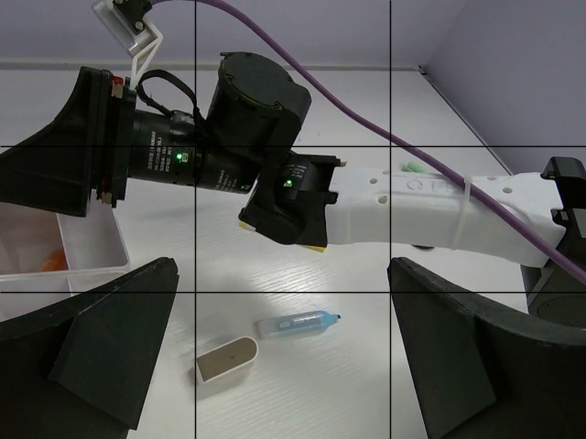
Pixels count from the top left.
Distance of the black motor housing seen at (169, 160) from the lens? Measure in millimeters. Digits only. 276
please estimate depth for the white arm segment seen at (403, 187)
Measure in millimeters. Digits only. 285
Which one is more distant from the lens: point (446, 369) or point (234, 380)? point (234, 380)
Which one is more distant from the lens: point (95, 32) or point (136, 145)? point (95, 32)
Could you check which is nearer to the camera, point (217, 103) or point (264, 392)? point (217, 103)
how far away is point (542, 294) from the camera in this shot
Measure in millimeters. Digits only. 283
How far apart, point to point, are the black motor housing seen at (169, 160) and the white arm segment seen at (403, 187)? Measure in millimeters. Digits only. 184
